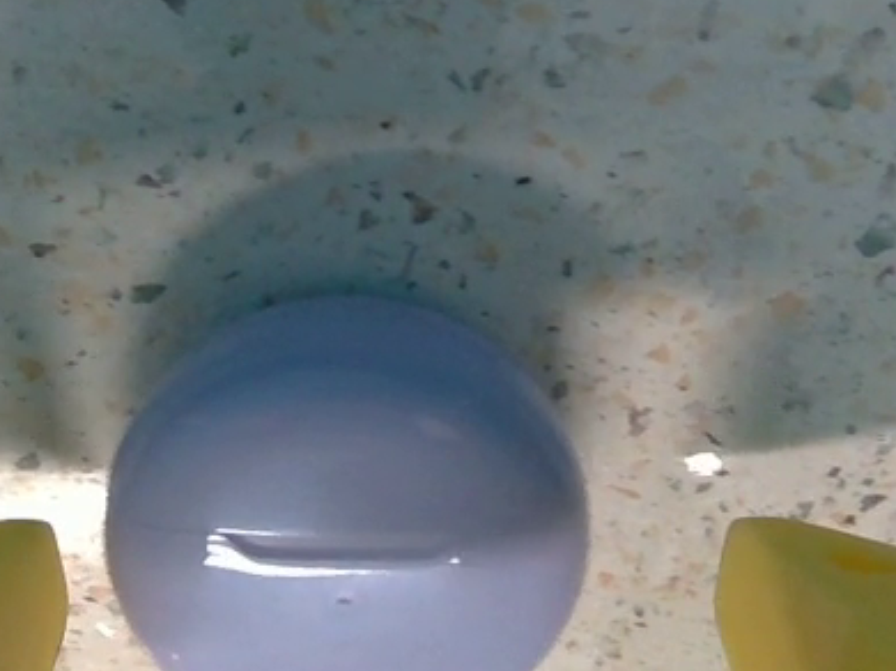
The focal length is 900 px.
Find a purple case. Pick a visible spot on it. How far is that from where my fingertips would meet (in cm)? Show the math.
Where the fingertips would meet: pixel (388, 563), depth ≈ 9.3 cm
Purple case: pixel (352, 522), depth ≈ 8.4 cm
Forward = object depth - fingertip depth = 8.4 - 9.3 = -0.9 cm
Right of the fingertips ≈ -0.4 cm
Down from the fingertips ≈ -0.7 cm
Total distance = √(forward² + right² + down²) = √((-0.9)² + (-0.4)² + (-0.7)²) = 1.2 cm
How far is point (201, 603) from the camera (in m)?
0.087
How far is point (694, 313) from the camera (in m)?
0.098
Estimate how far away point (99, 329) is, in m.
0.098
